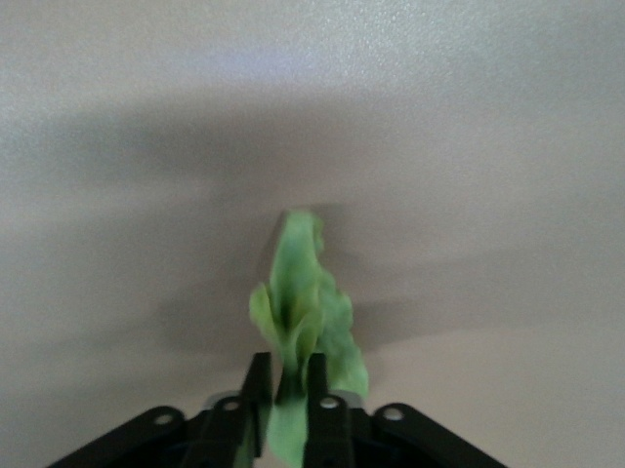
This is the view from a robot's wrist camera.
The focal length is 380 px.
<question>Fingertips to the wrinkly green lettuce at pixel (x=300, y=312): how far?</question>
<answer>Straight-line range from the fingertips to the wrinkly green lettuce at pixel (x=300, y=312): 4.3 cm.</answer>
